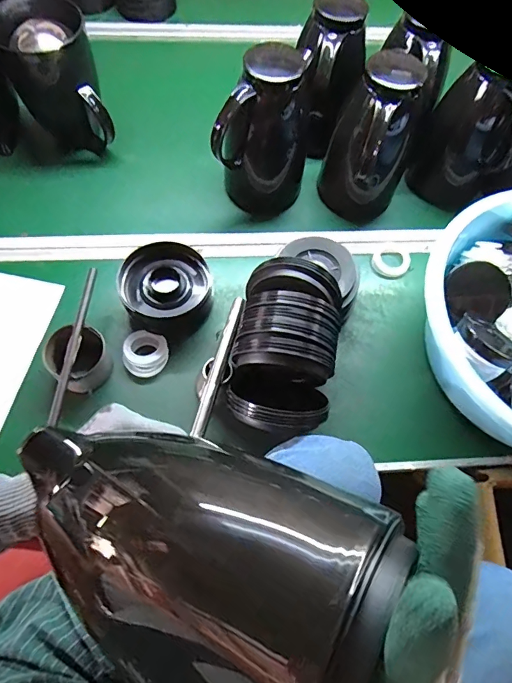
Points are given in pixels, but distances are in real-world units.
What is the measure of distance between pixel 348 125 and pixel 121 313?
0.426 m

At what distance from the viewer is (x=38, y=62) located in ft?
2.022

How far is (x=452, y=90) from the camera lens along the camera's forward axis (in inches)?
25.42

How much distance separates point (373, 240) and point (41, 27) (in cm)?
57.9

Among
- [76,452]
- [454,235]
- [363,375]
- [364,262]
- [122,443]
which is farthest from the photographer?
[364,262]

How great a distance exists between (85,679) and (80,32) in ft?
2.563

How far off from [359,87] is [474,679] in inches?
26.45

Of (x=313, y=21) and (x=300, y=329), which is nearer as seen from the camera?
(x=300, y=329)

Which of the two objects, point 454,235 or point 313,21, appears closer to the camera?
point 454,235

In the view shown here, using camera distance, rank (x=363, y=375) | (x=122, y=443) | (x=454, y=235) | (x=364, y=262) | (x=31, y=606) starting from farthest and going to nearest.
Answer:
1. (x=364, y=262)
2. (x=363, y=375)
3. (x=454, y=235)
4. (x=31, y=606)
5. (x=122, y=443)

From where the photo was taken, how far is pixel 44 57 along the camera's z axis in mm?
615

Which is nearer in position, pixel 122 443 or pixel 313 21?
pixel 122 443

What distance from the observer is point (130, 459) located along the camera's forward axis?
0.915 ft

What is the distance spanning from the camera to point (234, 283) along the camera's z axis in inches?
26.25

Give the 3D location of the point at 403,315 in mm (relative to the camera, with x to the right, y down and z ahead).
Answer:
(219, -39, 652)

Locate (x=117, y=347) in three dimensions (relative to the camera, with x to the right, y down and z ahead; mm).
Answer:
(-193, 8, 611)

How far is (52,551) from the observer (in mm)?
267

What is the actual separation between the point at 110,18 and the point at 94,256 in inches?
23.81

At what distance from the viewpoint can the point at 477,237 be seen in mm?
602

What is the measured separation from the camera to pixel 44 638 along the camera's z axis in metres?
0.410

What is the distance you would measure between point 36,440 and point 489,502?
51.5cm

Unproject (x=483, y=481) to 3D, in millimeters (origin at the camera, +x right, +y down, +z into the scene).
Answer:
(285, 175, 549)

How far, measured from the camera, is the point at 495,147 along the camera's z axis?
662 mm
